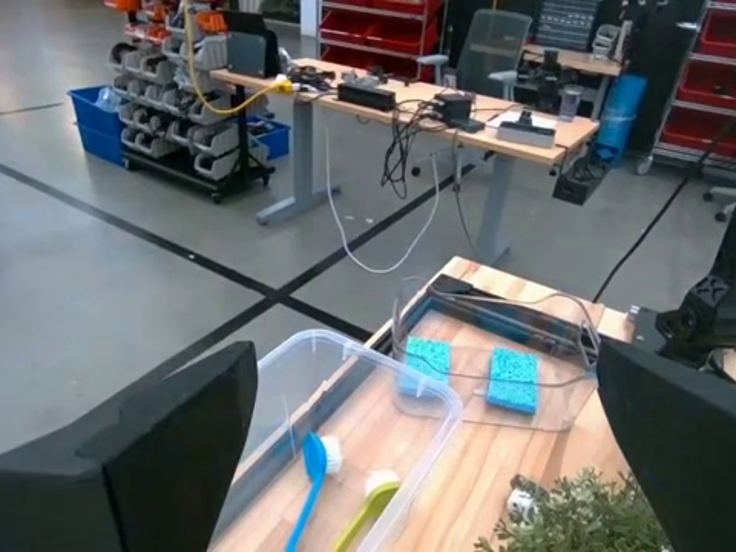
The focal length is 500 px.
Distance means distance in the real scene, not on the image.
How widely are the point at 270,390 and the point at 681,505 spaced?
0.44 meters

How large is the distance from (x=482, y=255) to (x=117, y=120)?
2.44m

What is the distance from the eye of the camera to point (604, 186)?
3684mm

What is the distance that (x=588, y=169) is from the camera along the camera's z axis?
2.02m

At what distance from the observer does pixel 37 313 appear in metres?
2.07

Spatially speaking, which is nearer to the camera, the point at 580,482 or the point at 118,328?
the point at 580,482

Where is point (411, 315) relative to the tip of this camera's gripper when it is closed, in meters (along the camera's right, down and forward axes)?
(0.054, 0.041, 0.663)

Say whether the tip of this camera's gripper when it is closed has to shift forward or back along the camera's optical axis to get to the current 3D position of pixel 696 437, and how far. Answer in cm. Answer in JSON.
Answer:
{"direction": "back", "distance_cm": 3.3}

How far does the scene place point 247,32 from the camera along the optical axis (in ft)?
7.91

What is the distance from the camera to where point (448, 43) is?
452.1 cm

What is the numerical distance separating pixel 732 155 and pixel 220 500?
15.446 ft

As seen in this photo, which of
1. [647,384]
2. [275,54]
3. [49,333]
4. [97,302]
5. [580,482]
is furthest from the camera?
[275,54]

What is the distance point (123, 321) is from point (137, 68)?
1644 mm

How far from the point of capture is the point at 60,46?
17.637 ft

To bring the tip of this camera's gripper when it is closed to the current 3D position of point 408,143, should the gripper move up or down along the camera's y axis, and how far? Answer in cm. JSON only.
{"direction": "up", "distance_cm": 60.2}

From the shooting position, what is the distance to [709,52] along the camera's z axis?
11.617 feet

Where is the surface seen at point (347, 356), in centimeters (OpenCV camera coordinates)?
(-2.0, 8.2, 50.5)

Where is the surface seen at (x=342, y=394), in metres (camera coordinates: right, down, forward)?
(-0.031, 0.149, 0.624)

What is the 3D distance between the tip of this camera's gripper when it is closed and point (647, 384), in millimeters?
42

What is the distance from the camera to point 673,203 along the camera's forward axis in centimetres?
348.6

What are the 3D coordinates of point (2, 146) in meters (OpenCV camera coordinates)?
(-2.520, -0.895, 3.503)

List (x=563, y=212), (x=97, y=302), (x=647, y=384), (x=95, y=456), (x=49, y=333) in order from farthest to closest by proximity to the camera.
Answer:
(x=563, y=212)
(x=97, y=302)
(x=49, y=333)
(x=647, y=384)
(x=95, y=456)

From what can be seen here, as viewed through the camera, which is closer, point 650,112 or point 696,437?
point 696,437

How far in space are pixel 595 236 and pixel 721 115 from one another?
177.1 centimetres

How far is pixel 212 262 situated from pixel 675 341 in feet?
7.14

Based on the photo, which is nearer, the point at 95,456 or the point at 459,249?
the point at 95,456

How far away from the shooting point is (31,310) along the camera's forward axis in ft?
6.84
